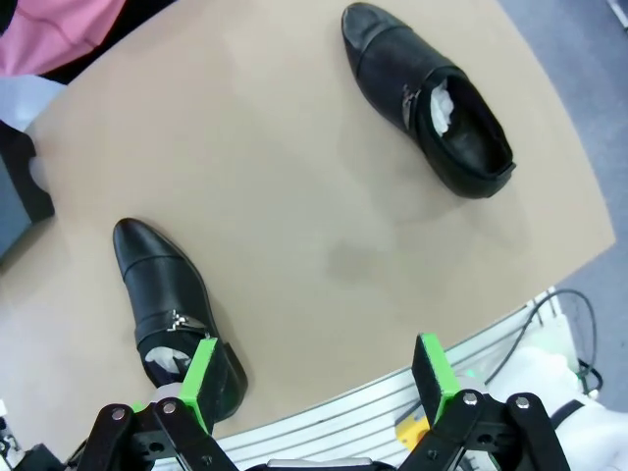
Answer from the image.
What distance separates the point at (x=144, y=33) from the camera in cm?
42.4 cm
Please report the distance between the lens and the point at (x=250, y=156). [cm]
41.5 cm
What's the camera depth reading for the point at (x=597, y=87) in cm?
110.0 cm
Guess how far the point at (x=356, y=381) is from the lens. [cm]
41.6 cm
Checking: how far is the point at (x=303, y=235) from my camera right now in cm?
41.3 cm
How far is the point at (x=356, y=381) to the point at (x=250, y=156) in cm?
30.3 cm
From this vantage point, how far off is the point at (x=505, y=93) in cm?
37.4 cm
